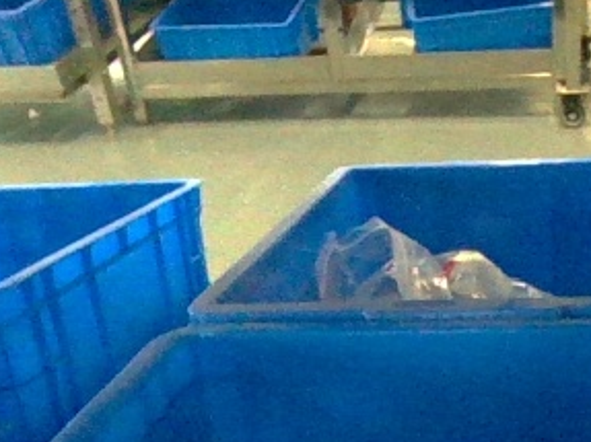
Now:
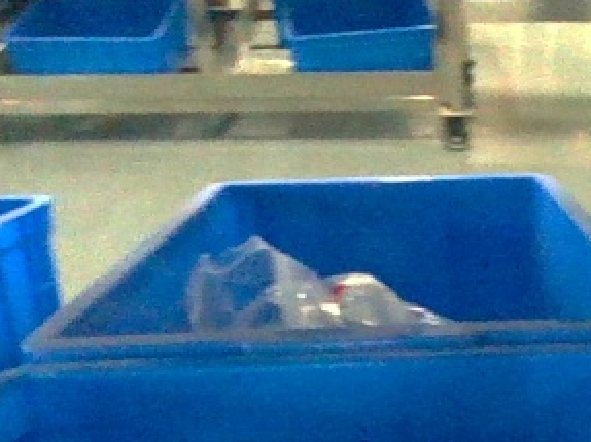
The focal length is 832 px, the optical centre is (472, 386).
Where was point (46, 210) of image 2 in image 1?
[196, 192]
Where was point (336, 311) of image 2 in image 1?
[445, 285]
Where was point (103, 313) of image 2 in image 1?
[250, 283]
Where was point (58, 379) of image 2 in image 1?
[217, 338]
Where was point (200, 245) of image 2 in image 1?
[328, 224]
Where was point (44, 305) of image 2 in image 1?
[193, 275]
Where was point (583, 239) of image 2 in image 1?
out of view
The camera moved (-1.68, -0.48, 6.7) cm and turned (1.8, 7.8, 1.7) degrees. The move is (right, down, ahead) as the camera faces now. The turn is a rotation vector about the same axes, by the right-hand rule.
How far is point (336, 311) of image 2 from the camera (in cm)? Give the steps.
Same point in image 1: (445, 285)
Lens distortion: small
With the camera's turn undone = (445, 285) rotated by (-1.8, -7.8, -1.7) degrees = (328, 313)
Parallax in x = 328 - 336 = -8 px, too small to triangulate
Depth ≈ 65.5 cm
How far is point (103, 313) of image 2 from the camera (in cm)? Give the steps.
Same point in image 1: (250, 283)
Lens distortion: small
With the camera's turn undone = (250, 283) rotated by (-1.8, -7.8, -1.7) degrees = (122, 314)
Parallax in x = 122 - 103 = 19 px
Pixels from centre = 122 - 472 = -350 px
Depth = (focal length × move right - pixels from centre × move ahead) / parallax = (832 × (-1.68) - (-350) × 6.7) / 19 = (-1397.76 - (-2345)) / 19 = 947.24 / 19 = 49.9 cm
